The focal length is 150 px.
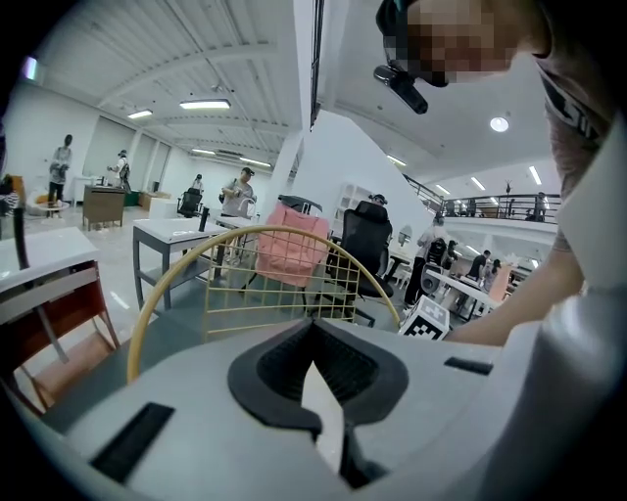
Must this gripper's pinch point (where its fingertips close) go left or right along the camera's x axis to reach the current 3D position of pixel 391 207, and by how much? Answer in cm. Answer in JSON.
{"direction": "right", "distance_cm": 202.2}

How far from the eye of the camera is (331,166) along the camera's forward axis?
10.758 ft

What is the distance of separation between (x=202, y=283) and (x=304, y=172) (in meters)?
3.136

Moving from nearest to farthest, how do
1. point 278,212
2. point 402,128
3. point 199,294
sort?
point 199,294 → point 278,212 → point 402,128

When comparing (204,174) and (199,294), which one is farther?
(204,174)

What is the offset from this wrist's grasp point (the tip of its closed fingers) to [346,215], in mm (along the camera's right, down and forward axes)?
(352, -383, 1385)

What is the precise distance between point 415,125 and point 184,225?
7.784 m

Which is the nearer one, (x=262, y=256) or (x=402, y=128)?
(x=262, y=256)

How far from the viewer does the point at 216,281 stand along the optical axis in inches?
50.60

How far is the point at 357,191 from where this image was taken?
3.253 meters

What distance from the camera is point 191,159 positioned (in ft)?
15.010

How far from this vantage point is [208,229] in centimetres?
103.0

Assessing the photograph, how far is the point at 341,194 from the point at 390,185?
53.89 inches

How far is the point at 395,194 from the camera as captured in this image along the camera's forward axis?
338.9cm

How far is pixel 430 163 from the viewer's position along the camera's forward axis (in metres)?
5.633

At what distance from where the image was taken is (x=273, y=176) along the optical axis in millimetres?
2465

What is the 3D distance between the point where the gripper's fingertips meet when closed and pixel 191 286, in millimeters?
1481

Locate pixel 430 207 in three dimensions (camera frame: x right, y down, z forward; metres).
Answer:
(5.272, -1.750, 5.391)

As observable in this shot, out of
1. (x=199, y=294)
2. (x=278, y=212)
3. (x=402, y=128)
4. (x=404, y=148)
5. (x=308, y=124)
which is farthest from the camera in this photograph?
(x=404, y=148)

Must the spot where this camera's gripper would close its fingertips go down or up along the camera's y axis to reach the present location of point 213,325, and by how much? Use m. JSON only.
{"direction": "down", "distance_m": 0.470}

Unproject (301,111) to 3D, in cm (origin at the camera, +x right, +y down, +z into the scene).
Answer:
(-16.4, -211.8, 179.5)

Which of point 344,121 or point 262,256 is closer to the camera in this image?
point 262,256

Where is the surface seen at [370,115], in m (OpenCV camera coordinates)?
(2.517, -5.625, 4.790)

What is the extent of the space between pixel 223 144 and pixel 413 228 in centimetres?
672.7

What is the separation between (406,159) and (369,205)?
24.484 feet

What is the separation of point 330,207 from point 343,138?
74.33 inches

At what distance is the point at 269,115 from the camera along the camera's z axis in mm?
2398
